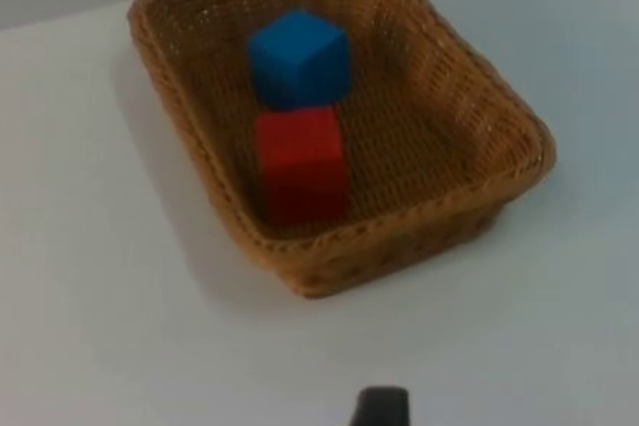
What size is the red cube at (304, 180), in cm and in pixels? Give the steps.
True span ≈ 6.8 cm
Opposite edges: (294, 111), (310, 221)
Apparent span = √((310 - 294)² + (221 - 111)²) = 111 px
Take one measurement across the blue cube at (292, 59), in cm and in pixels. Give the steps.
True span ≈ 6.7 cm
Opposite edges: (250, 65), (347, 53)
Apparent span = √((347 - 250)² + (65 - 53)²) = 98 px
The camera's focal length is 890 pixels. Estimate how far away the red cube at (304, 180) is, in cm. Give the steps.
Distance from the camera = focal length × true span / apparent span = 890 × 6.8 / 111 = 54.5 cm
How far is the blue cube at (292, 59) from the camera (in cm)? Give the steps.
Distance from the camera = focal length × true span / apparent span = 890 × 6.7 / 98 = 60.8 cm
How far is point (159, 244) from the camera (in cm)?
55.7
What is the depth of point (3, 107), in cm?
65.5
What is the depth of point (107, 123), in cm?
64.1
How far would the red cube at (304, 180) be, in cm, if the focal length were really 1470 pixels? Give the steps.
Distance from the camera = focal length × true span / apparent span = 1470 × 6.8 / 111 = 90.1 cm
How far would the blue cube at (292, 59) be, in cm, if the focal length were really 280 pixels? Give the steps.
Distance from the camera = focal length × true span / apparent span = 280 × 6.7 / 98 = 19.1 cm
